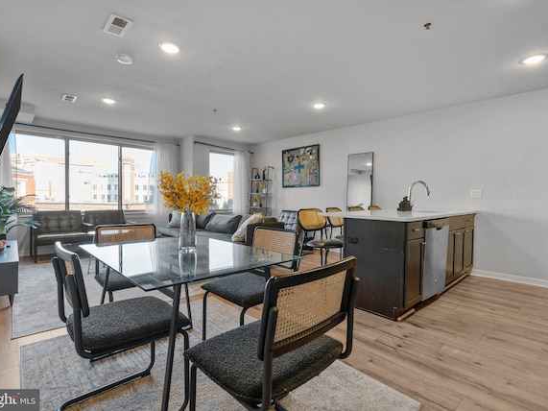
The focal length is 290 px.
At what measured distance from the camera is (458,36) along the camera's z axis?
91.4 inches

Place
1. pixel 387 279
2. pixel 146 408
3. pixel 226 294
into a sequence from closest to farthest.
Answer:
1. pixel 146 408
2. pixel 226 294
3. pixel 387 279

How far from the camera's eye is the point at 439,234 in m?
2.78

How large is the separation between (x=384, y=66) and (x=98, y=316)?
3141 millimetres

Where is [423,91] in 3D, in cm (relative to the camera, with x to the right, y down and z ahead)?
(185, -141, 354)

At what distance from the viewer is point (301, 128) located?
18.3ft

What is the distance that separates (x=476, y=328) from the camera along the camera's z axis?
2.30 m

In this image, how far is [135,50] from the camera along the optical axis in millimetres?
2654

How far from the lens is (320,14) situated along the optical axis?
83.2 inches

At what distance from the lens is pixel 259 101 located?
406 centimetres

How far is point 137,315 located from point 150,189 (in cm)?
542

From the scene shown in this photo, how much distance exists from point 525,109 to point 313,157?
3.36 m

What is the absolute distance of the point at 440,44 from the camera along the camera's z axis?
8.08 ft

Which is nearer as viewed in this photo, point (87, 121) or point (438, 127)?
point (438, 127)

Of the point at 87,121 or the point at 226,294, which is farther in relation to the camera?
the point at 87,121

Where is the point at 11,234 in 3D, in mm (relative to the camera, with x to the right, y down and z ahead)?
(-4300, 481, 4851)

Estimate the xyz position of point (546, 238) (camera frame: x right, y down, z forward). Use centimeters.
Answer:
(325, 40, 338)

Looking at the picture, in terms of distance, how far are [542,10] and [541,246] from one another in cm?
270

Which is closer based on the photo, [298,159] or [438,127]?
[438,127]

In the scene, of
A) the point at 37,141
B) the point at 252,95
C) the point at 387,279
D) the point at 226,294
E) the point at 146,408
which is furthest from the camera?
the point at 37,141

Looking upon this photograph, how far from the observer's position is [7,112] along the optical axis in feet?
7.27

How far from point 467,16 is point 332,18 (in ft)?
3.21

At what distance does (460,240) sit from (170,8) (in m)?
3.73
